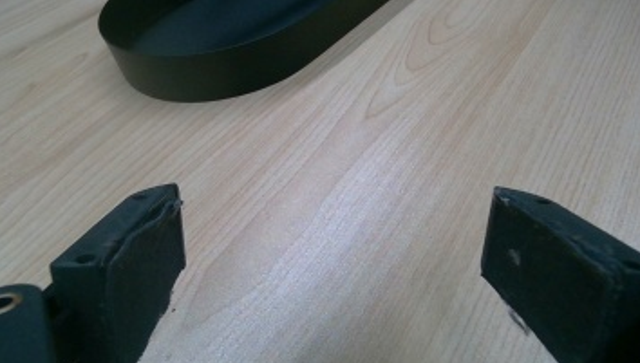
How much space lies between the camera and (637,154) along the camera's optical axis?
170 millimetres

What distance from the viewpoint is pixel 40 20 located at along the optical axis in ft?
1.09

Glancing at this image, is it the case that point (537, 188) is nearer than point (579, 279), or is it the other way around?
point (579, 279)

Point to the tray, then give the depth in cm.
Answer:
(210,67), 21.0 cm

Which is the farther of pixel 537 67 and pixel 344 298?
pixel 537 67

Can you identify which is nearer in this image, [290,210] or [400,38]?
[290,210]

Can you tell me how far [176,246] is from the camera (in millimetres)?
93

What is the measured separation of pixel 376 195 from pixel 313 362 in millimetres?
72

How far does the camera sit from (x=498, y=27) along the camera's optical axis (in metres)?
0.24

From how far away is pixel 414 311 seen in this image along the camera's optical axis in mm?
135

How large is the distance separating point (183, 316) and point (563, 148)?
0.563ft

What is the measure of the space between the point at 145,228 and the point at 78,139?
0.17 metres

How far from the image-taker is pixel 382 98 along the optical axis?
8.28 inches

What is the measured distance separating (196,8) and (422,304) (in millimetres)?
279

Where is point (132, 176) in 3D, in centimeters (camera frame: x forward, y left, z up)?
(19.1, 9.4, 0.3)

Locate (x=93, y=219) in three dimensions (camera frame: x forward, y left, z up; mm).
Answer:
(175, 105, -18)

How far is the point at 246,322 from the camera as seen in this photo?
13.7 centimetres

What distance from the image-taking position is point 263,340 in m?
0.13
